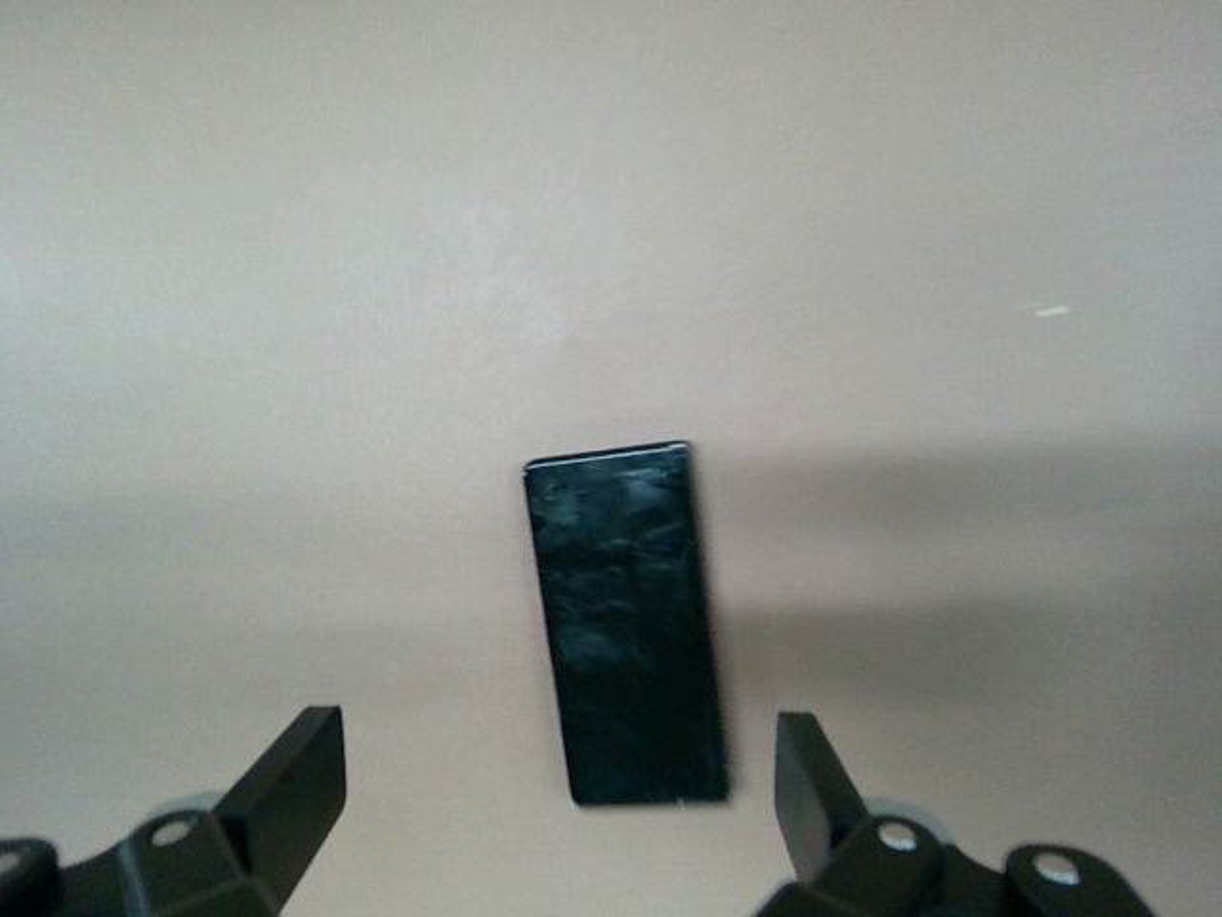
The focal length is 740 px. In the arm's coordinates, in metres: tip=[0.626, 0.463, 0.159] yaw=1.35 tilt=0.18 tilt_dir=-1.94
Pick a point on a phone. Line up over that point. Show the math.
Phone: pixel (613, 514)
Where the gripper would land: (651, 570)
Gap right in the picture: about -0.015 m
Gap up in the picture: about 0.023 m
Picture right, in the arm's axes = (cos(yaw), sin(yaw)) = (cos(1.35), sin(1.35)) = (0.219, 0.976)
Picture up, in the arm's axes = (-sin(yaw), cos(yaw)) = (-0.976, 0.219)
Move = gap right * picture right + gap up * picture up = -0.015 * (0.219, 0.976) + 0.023 * (-0.976, 0.219) = (-0.026, -0.010) m
New position = tip + move = (0.626, 0.463) + (-0.026, -0.010) = (0.600, 0.453) m
Distance to move = sqrt((-0.026)^2 + (-0.010)^2) = 0.028 m
Already lined up (within 0.02 m)? 0.028 >= 0.02, so no
